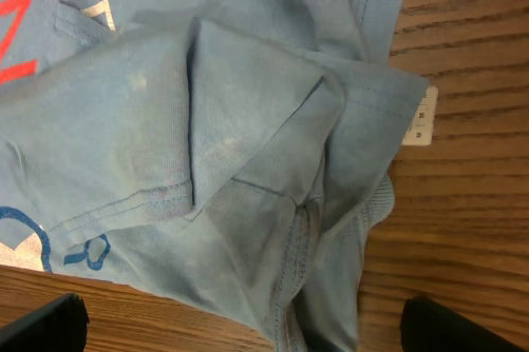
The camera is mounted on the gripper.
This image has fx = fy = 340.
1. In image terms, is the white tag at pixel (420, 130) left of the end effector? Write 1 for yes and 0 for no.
0
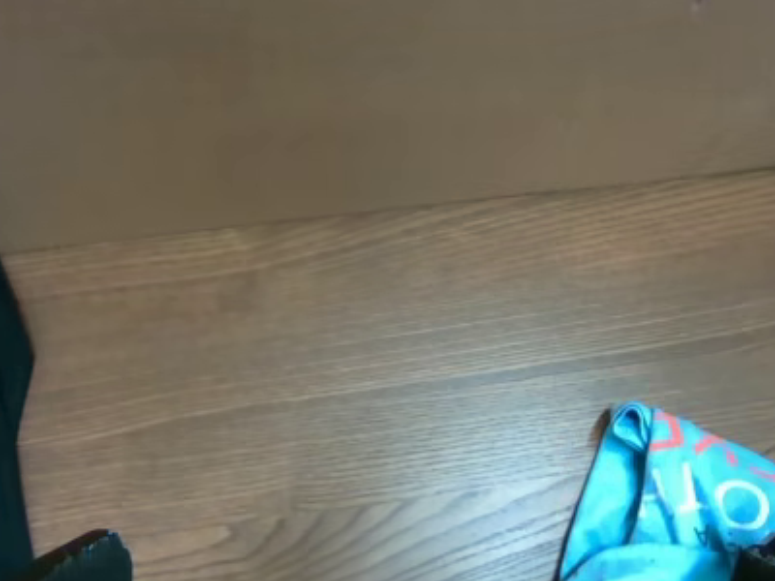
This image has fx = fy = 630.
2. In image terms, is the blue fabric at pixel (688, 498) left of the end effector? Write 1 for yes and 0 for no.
0
